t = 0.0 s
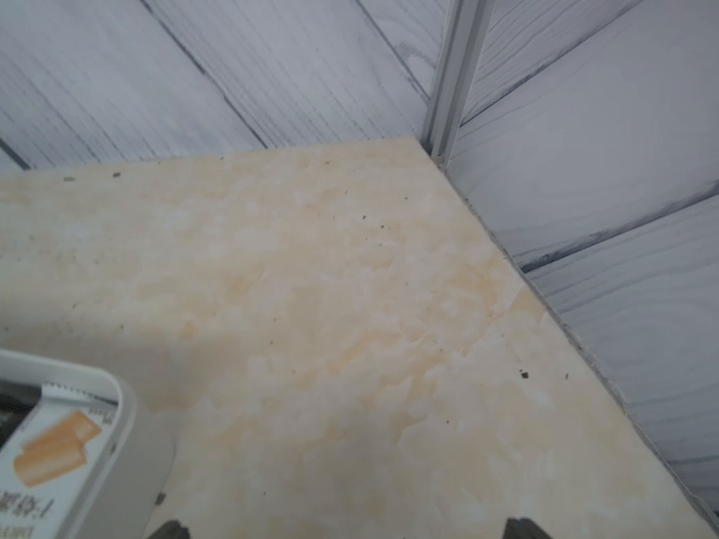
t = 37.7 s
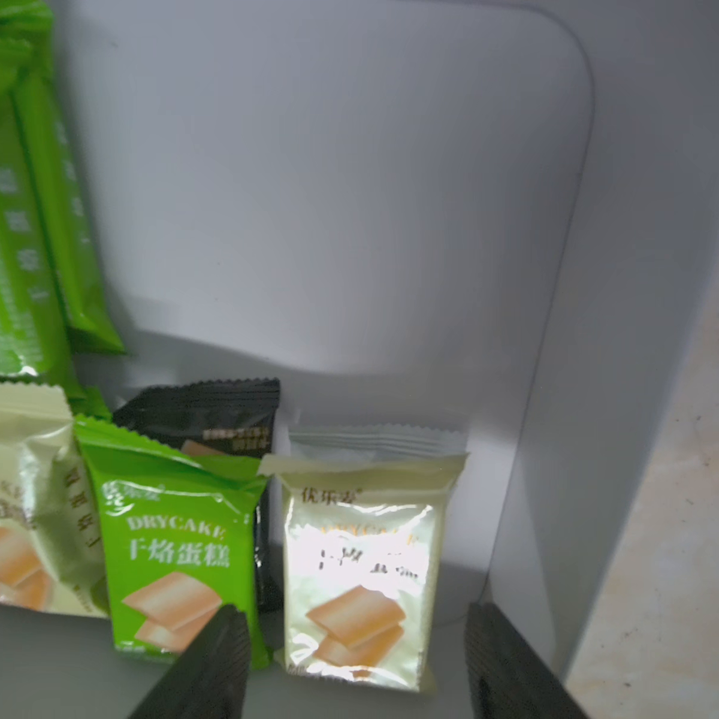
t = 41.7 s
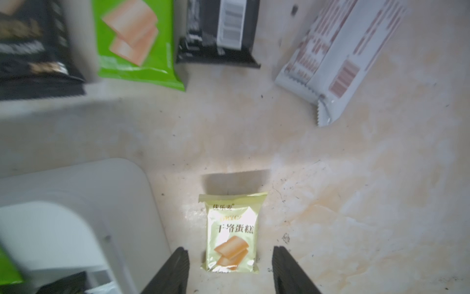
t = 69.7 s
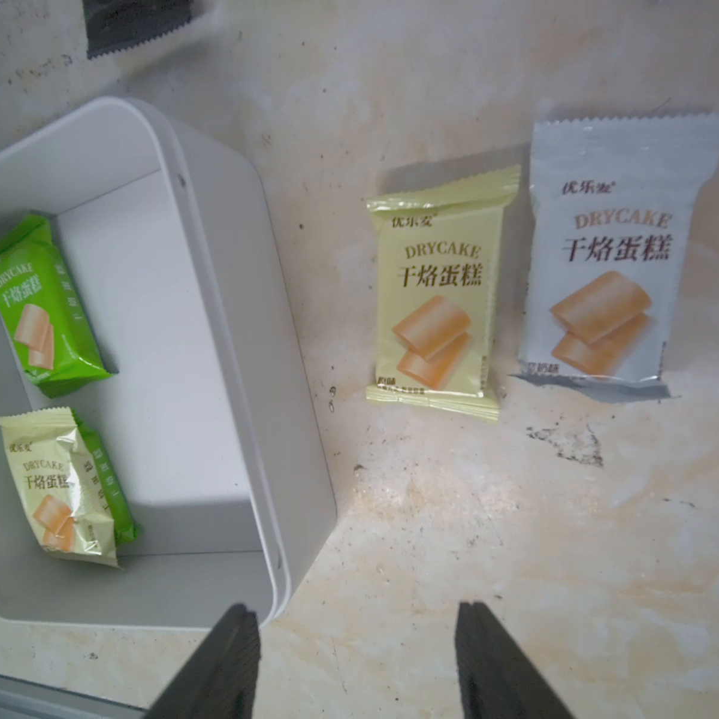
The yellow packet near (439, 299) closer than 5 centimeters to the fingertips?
no

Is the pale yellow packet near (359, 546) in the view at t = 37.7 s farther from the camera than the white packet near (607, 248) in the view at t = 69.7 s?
no

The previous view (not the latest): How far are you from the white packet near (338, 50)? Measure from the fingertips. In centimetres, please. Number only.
13.0

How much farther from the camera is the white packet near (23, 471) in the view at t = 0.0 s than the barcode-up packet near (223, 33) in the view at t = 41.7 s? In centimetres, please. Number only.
4.7

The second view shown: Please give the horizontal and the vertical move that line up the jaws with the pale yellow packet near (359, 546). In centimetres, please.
left by 0.1 and up by 0.3

